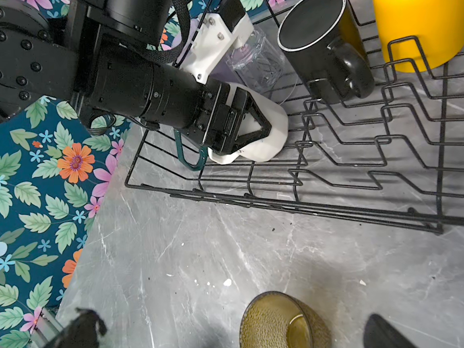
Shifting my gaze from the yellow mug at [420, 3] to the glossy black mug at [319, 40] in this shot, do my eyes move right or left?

left

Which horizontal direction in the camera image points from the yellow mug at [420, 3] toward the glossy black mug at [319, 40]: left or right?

left

